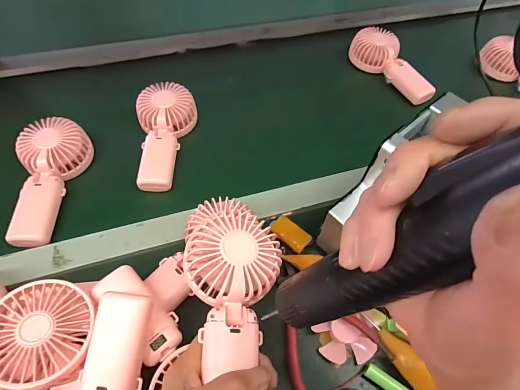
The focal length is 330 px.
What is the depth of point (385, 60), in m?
0.579
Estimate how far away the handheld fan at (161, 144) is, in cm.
48.4
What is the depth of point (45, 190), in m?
0.409
